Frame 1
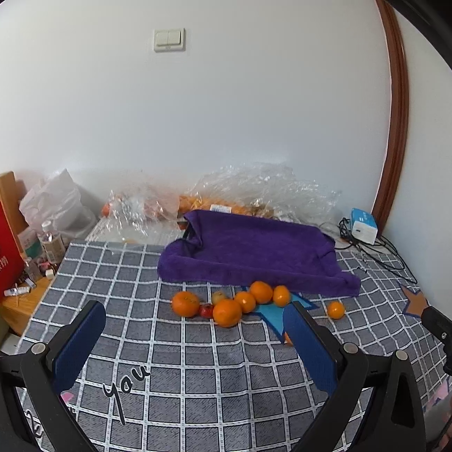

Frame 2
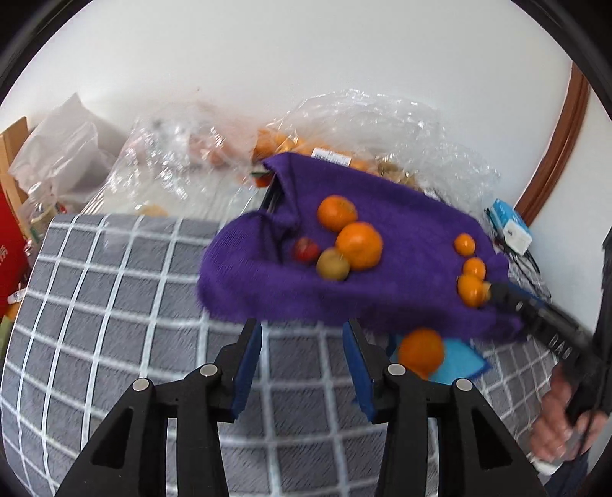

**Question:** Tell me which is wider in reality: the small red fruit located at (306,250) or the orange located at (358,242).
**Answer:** the orange

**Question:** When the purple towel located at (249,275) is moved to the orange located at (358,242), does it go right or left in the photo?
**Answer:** right

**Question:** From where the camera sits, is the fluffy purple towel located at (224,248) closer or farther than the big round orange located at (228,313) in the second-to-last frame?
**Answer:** farther

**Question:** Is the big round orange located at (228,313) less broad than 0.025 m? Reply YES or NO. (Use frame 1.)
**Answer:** NO

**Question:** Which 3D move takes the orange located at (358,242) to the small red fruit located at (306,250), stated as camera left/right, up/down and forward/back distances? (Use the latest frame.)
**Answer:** 0.042 m left, 0.007 m down, 0.002 m forward

